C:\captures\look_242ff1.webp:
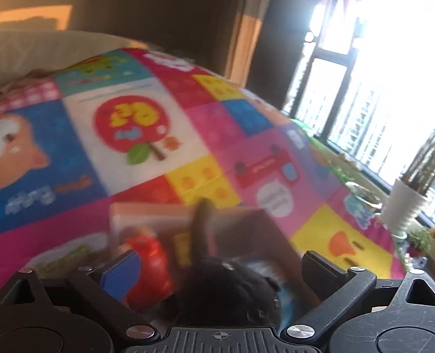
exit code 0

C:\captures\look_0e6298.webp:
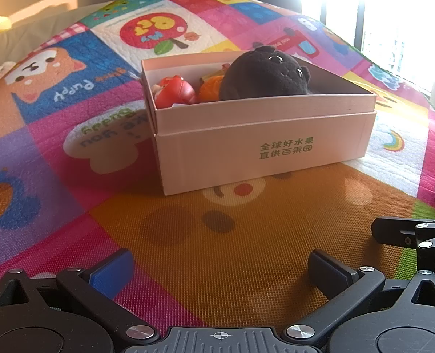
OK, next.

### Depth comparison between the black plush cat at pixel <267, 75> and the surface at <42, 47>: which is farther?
The surface at <42, 47>.

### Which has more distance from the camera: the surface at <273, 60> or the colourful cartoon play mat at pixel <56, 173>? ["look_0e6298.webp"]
The colourful cartoon play mat at pixel <56, 173>.

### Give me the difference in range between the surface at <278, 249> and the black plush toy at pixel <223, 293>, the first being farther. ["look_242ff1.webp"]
Approximately 138 millimeters.

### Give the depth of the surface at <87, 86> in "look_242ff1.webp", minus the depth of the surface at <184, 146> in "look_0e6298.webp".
242 millimeters.

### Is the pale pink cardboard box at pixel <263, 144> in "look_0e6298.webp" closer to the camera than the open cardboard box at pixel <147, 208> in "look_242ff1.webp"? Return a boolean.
True

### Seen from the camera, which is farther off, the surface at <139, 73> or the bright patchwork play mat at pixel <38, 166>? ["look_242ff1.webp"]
The surface at <139, 73>.

